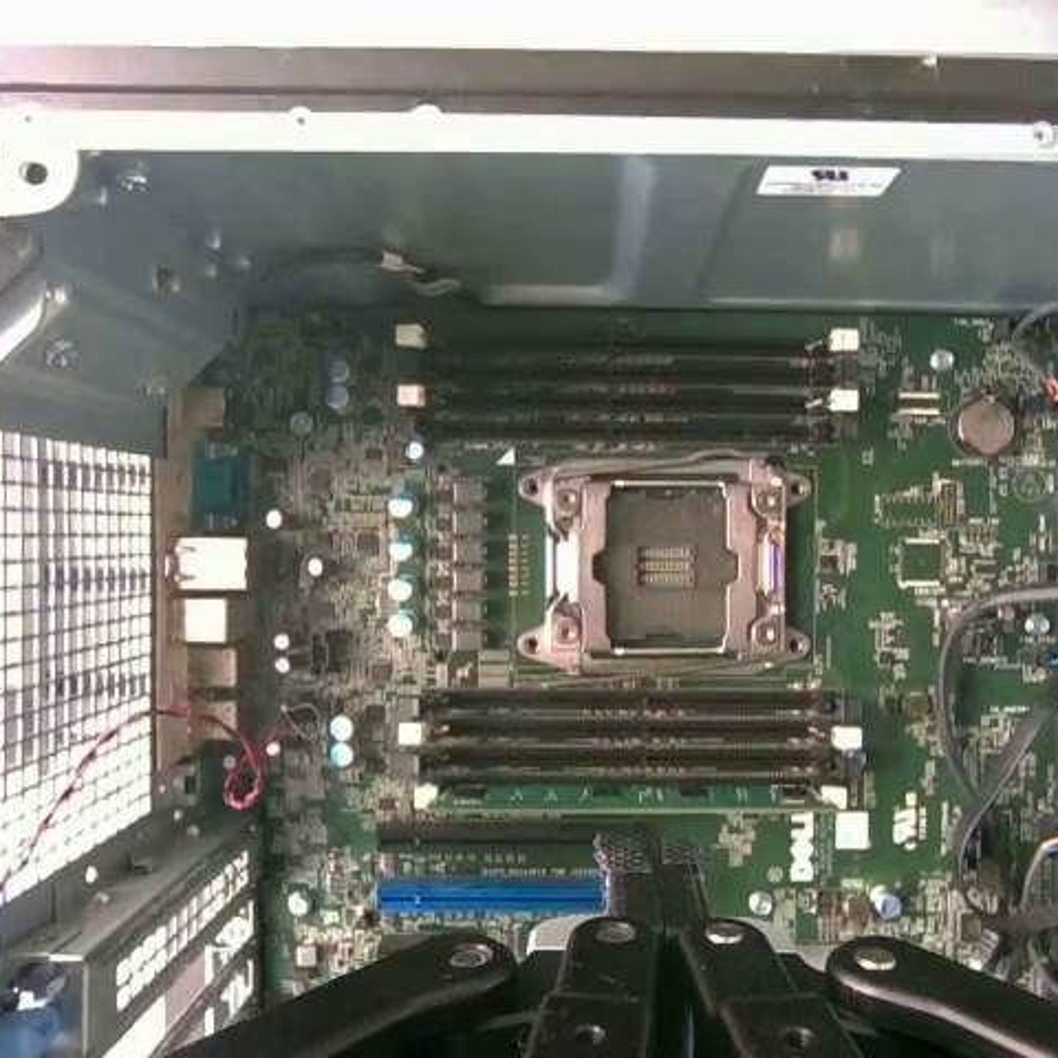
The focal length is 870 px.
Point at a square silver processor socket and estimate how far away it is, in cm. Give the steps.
Location: (666, 549)
Endpoints: (547, 564), (785, 564)
Apparent span = 785 - 547 = 238 px
True span ~ 8.5 cm
Depth = focal length * true span / apparent span = 870 * 8.5 / 238 = 31.1 cm
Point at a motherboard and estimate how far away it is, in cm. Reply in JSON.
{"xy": [607, 578], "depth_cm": 31.1}
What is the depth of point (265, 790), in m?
0.31
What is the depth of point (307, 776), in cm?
31.3
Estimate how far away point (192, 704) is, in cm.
29.7
